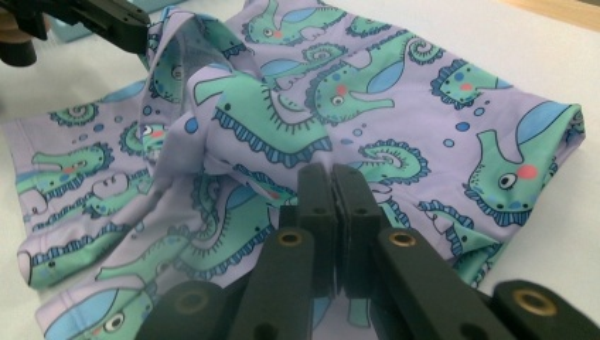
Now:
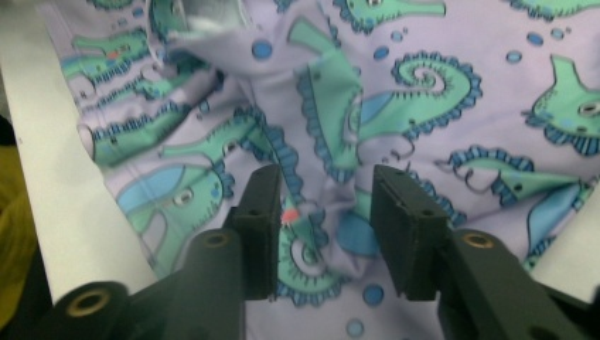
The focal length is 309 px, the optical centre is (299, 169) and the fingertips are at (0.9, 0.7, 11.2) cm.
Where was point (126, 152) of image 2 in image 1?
[63, 273]
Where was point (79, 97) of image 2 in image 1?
[31, 213]
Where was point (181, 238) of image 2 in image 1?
out of view
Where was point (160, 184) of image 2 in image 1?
[92, 311]
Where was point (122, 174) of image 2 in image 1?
[54, 305]
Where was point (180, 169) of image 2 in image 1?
[113, 292]
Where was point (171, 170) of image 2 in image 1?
[105, 294]
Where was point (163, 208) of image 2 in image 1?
[92, 337]
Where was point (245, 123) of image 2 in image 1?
[178, 242]
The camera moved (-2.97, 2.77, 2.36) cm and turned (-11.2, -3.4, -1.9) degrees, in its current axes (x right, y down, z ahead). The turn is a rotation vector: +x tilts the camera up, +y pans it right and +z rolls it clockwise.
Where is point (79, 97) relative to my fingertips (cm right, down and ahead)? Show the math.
Match in image 1: (31, 213)
Lens distortion: small
Corrected for the turn = (31, 213) rotated by (11.2, 3.4, 1.9) degrees = (63, 144)
Disparity in y = 144 - 97 = 47 px
Pixels from centre = 144 - 169 = -25 px
Depth = (focal length * move down - pixels from centre * move ahead) / disparity = (309 * 2.77 - (-25) * 2.36) / 47 = (855.93 - (-59)) / 47 = 914.93 / 47 = 19.5 cm
Right of the camera = (x - centre x) * depth / focal length = (79 - 299) * 19.5 / 309 = -13.9 cm
Down from the camera = (y - centre y) * depth / focal length = (97 - 169) * 19.5 / 309 = -4.5 cm
Offset = (right, down, depth) - fingertips = (-13.9, -4.5, 19.5) - (0.9, 0.7, 11.2) = (-14.8, -5.2, 8.3) cm
Between the fingers? no
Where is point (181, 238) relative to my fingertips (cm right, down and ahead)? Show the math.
Match in image 1: out of view, so can't triangulate
Depth ≈ 12.5 cm
Right of the camera = (x - centre x) * depth / focal length = (181 - 299) * 12.5 / 309 = -4.8 cm
Down from the camera = (y - centre y) * depth / focal length = (238 - 169) * 12.5 / 309 = 2.8 cm
Offset = (right, down, depth) - fingertips = (-4.8, 2.8, 12.5) - (0.9, 0.7, 11.2) = (-5.7, 2.1, 1.3) cm
Between the fingers? no
